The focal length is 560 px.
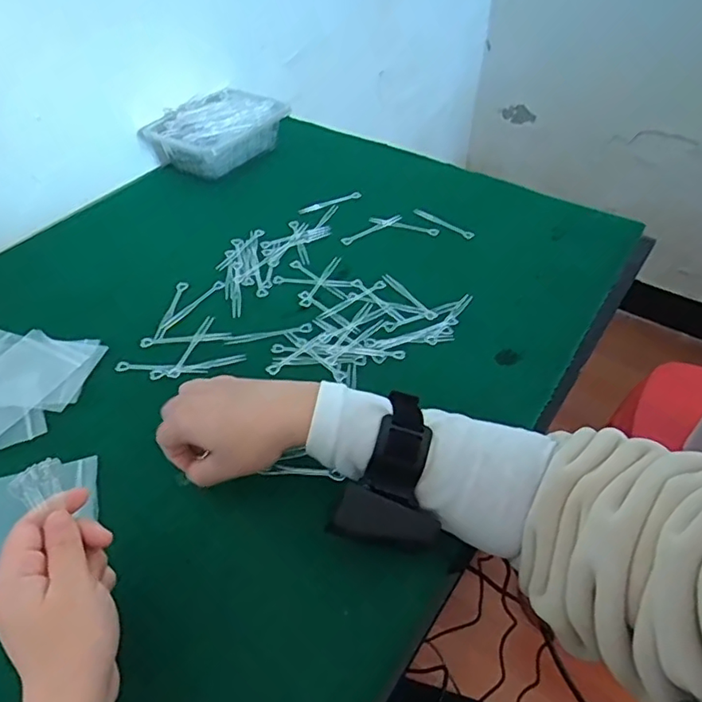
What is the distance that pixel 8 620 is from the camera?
299 millimetres

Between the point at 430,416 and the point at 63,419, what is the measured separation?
311 millimetres

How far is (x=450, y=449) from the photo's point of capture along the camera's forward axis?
0.372 metres

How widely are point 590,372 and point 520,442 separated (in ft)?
4.739

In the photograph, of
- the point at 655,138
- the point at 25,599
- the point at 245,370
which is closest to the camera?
the point at 25,599

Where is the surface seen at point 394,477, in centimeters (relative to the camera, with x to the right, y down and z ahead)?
(2.9, 8.5, 37.9)

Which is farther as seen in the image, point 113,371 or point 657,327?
point 657,327

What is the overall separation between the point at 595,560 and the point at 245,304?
0.399m

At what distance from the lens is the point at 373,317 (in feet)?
1.846

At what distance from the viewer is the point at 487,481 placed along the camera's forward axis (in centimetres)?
36.4

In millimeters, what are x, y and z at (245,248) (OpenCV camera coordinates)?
(-120, -117, 644)

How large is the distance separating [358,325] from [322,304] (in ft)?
0.167

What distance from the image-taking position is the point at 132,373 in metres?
0.516

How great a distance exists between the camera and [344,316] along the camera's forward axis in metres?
0.568

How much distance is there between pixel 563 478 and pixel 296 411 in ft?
0.569

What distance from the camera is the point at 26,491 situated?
0.336m

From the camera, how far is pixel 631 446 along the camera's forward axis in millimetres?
358

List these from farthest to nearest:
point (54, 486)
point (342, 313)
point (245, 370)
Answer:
1. point (342, 313)
2. point (245, 370)
3. point (54, 486)

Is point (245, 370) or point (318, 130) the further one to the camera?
point (318, 130)

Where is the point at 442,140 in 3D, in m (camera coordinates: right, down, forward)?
(0.258, -0.591, 1.584)

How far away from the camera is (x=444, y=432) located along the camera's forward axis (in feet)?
1.242

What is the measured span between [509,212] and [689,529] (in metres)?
0.482
